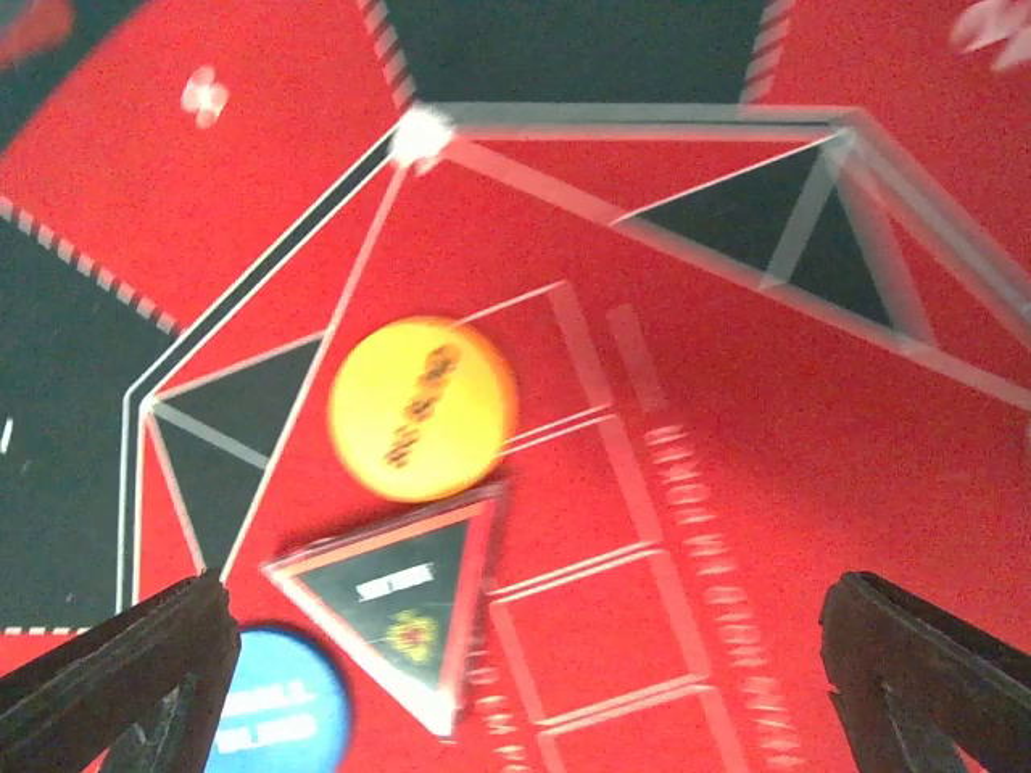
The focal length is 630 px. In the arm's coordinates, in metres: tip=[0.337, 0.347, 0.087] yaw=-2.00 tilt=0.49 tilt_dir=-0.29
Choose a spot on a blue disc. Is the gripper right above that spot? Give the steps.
Blue disc: at (284, 723)
Going straight down, the gripper lands at: (545, 523)
Error right in the picture ≈ -0.071 m
Error up in the picture ≈ -0.056 m
Picture right, in the arm's axes = (cos(yaw), sin(yaw)) = (cos(-2.00), sin(-2.00)) = (-0.416, -0.909)
Picture up, in the arm's axes = (-sin(yaw), cos(yaw)) = (0.909, -0.416)
Move = error right · picture right + error up · picture up = -0.071 · (-0.416, -0.909) + (-0.056) · (0.909, -0.416) = (-0.021, 0.088) m
New position = tip + move = (0.337, 0.347) + (-0.021, 0.088) = (0.316, 0.435) m
Length of the move = √((-0.021)² + 0.088²) = 0.090 m
Lined up (within 0.02 m)? 0.090 ≥ 0.02, so no
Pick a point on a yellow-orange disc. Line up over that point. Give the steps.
Yellow-orange disc: at (424, 393)
Going straight down, the gripper lands at: (545, 523)
Error right in the picture ≈ -0.031 m
Error up in the picture ≈ 0.035 m
Picture right, in the arm's axes = (cos(yaw), sin(yaw)) = (cos(-2.00), sin(-2.00)) = (-0.416, -0.909)
Picture up, in the arm's axes = (-sin(yaw), cos(yaw)) = (0.909, -0.416)
Move = error right · picture right + error up · picture up = -0.031 · (-0.416, -0.909) + 0.035 · (0.909, -0.416) = (0.045, 0.014) m
New position = tip + move = (0.337, 0.347) + (0.045, 0.014) = (0.382, 0.361) m
Length of the move = √(0.045² + 0.014²) = 0.047 m
Already lined up (within 0.02 m)? 0.047 ≥ 0.02, so no
